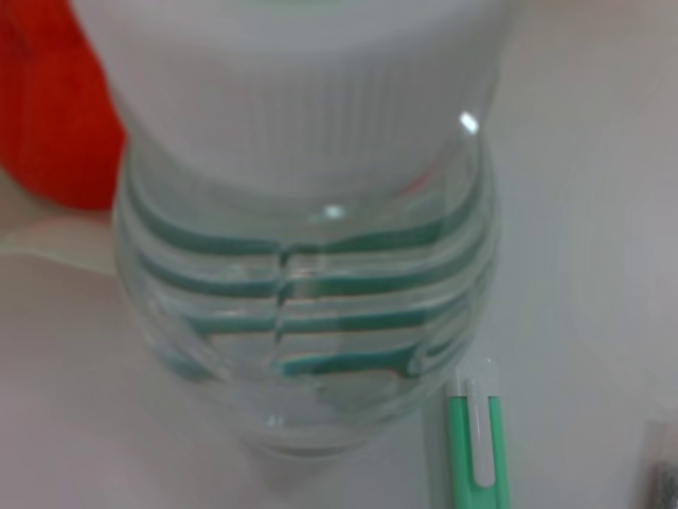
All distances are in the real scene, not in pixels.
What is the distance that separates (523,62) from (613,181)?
0.056 m

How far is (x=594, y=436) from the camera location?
19.9 centimetres

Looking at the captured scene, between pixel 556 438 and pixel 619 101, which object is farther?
pixel 619 101

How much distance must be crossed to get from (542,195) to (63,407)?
172mm

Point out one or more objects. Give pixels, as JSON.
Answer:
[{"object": "orange", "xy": [53, 106]}, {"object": "knife", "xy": [475, 445]}, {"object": "bottle", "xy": [306, 265]}]

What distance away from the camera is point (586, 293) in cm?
21.3

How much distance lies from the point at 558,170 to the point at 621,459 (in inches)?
3.82

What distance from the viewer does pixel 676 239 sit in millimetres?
220

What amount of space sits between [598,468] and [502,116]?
0.122 m

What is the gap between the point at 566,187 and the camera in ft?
0.740

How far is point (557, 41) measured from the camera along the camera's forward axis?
0.245 metres

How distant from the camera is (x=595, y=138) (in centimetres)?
23.2

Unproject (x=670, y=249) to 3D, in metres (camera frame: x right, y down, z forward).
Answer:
(0.114, -0.003, 0.219)

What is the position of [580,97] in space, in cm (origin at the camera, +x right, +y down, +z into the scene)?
(9.0, -5.8, 23.7)

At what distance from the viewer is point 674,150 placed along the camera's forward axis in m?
0.231

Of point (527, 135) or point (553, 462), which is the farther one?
point (527, 135)

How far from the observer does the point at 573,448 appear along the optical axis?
198 mm
